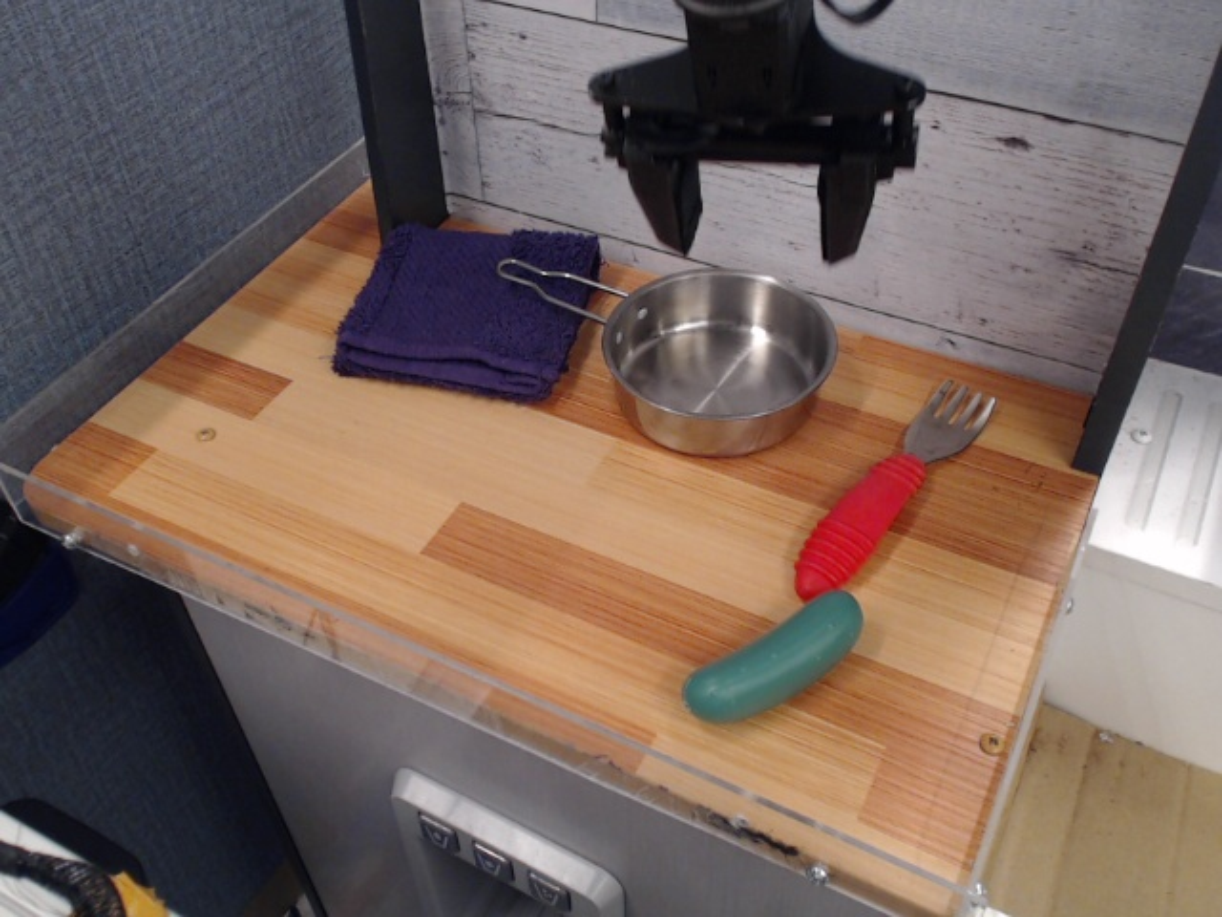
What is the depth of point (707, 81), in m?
0.342
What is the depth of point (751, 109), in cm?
34.7
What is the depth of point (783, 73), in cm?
33.4
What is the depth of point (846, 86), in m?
0.348
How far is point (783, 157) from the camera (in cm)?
37.0
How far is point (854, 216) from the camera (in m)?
0.373
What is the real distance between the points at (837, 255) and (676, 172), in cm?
6.1
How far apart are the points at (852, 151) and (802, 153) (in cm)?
1.8
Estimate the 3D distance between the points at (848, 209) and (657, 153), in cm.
6.4
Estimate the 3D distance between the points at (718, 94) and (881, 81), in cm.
4.9
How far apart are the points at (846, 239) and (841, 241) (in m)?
0.002
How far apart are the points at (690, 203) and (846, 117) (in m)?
0.078
